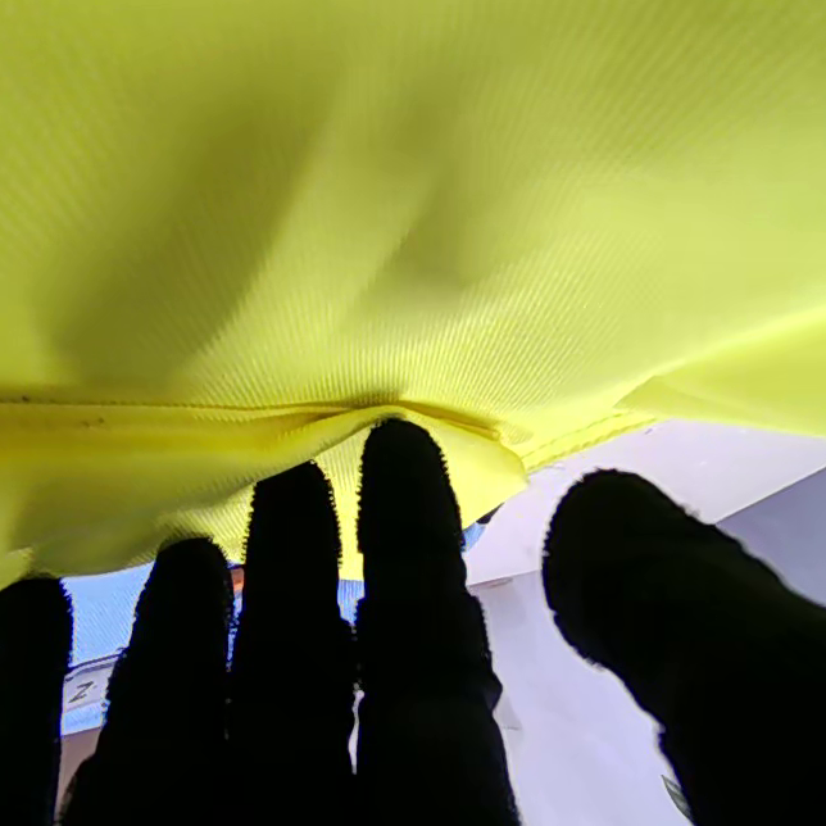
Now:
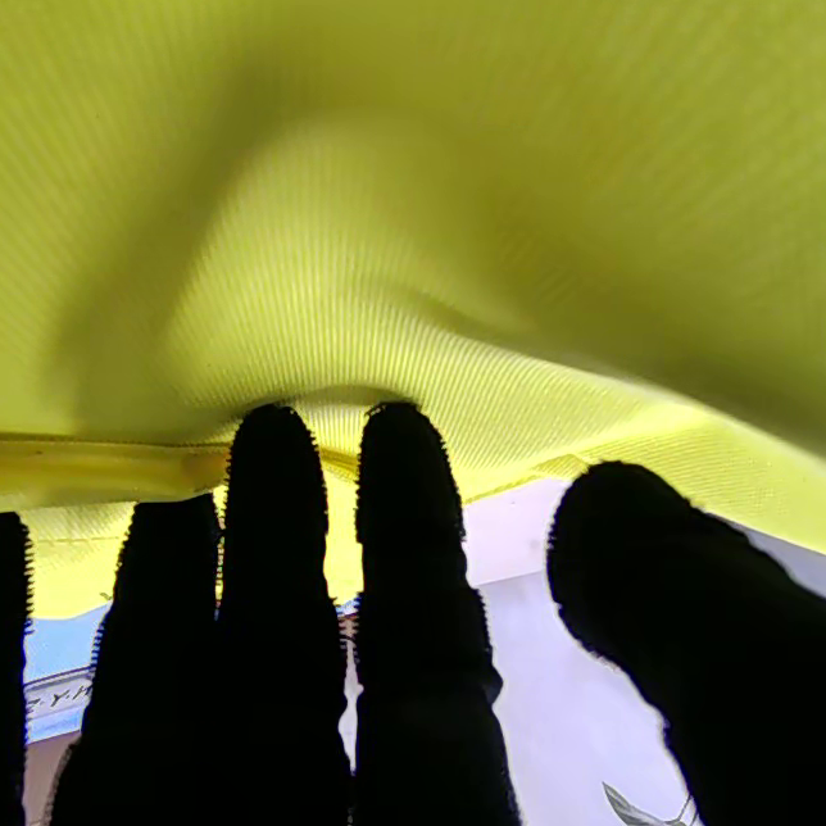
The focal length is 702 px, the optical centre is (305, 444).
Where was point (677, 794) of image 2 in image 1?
hidden
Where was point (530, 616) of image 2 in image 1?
hidden
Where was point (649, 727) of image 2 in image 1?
hidden
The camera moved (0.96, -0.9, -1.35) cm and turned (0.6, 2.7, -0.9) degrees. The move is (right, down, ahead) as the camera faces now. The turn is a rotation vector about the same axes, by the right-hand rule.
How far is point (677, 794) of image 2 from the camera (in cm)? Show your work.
Match in image 1: hidden, so can't triangulate
Depth by eye ≈ 77.9 cm
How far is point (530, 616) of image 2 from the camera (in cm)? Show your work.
Match in image 1: hidden, so can't triangulate
Depth by eye ≈ 86.5 cm
